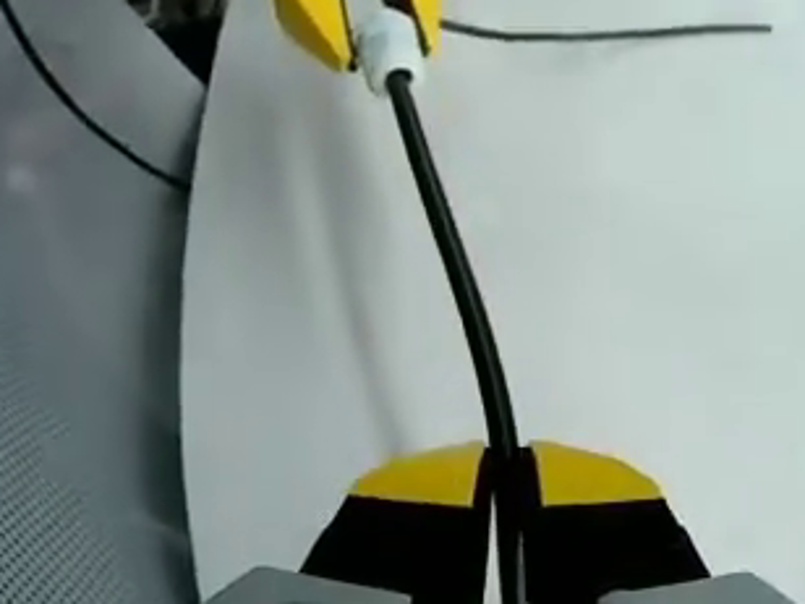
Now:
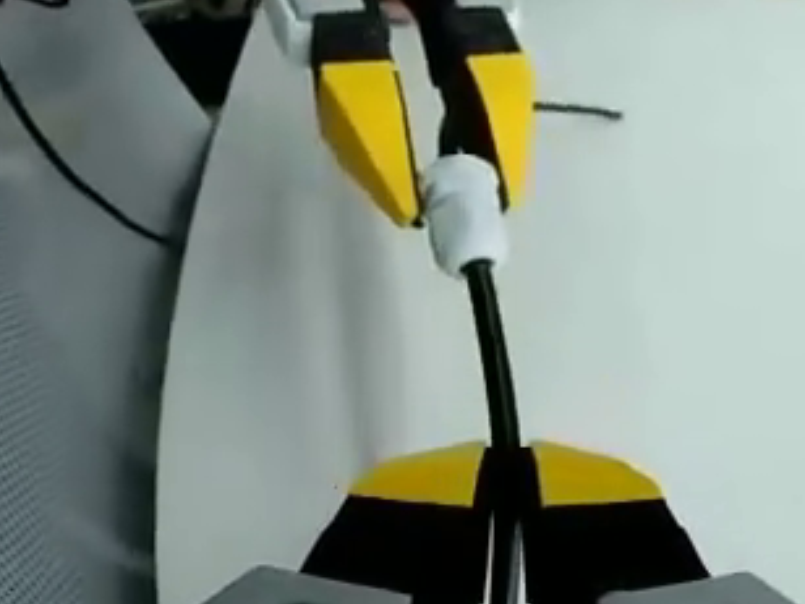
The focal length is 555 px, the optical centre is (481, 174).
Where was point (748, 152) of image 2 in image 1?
[699, 33]
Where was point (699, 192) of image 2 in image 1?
[653, 67]
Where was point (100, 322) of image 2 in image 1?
[121, 250]
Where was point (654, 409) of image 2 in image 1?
[630, 241]
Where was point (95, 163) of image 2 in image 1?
[104, 118]
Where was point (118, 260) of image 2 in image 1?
[133, 198]
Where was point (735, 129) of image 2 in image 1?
[685, 16]
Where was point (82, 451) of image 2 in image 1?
[112, 361]
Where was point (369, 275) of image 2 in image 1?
[359, 171]
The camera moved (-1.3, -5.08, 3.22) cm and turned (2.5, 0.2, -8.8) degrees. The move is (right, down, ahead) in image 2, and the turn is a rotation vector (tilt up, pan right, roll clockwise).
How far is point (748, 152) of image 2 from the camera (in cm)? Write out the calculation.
Same point in image 1: (699, 33)
Lens distortion: too large to triangulate
Depth by eye ≈ 37.5 cm
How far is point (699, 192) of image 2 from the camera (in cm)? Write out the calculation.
Same point in image 1: (653, 67)
Lens distortion: too large to triangulate
Depth by eye ≈ 33.8 cm
